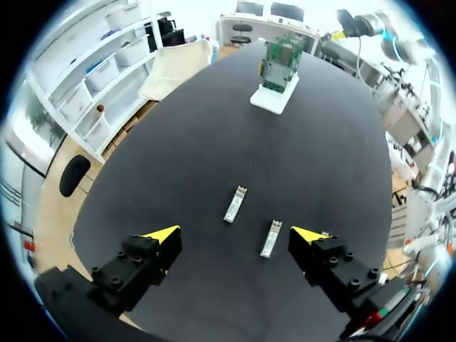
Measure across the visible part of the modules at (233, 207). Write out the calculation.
Real size ≈ 5.8 cm
Opposite edges: (227, 222), (243, 187)
Size in pixels = √((243 - 227)² + (222 - 187)²) = 38 px
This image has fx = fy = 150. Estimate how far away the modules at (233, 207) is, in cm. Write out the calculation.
Distance = focal length × real size / size in pixels = 150 × 5.8 / 38 = 22.9 cm
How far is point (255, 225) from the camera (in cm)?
21.1
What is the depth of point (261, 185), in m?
0.238
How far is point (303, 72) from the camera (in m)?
0.424
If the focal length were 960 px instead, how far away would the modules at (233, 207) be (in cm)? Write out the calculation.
Distance = focal length × real size / size in pixels = 960 × 5.8 / 38 = 146.5 cm
